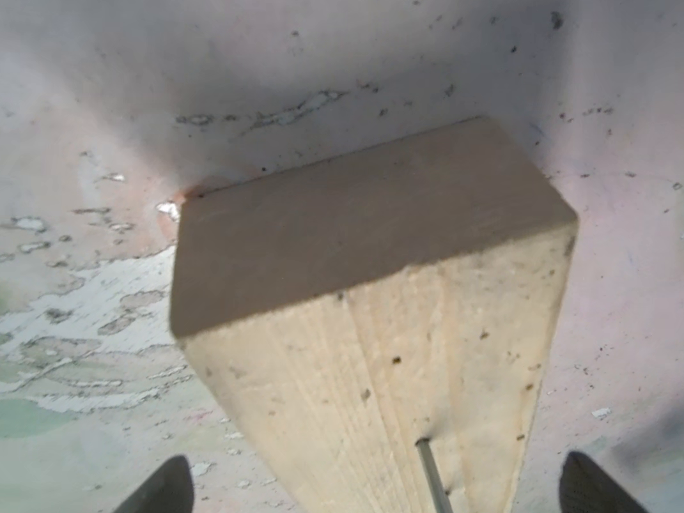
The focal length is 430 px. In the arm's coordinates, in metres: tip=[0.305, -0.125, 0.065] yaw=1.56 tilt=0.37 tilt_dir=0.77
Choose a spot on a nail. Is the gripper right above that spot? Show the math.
Nail: pixel (438, 498)
Where the gripper would land: (360, 404)
Offset right in the picture ≈ 0.020 m
Offset up in the picture ≈ -0.043 m
Picture right, in the arm's axes = (cos(yaw), sin(yaw)) = (cos(1.56), sin(1.56)) = (0.011, 1.000)
Picture up, in the arm's axes = (-sin(yaw), cos(yaw)) = (-1.000, 0.011)
Move = offset right × picture right + offset up × picture up = 0.020 × (0.011, 1.000) + (-0.043) × (-1.000, 0.011) = (0.043, 0.020) m
New position = tip + move = (0.305, -0.125) + (0.043, 0.020) = (0.348, -0.105) m
Length of the move = √(0.043² + 0.020²) = 0.047 m
Lined up (within 0.02 m)? 0.047 ≥ 0.02, so no
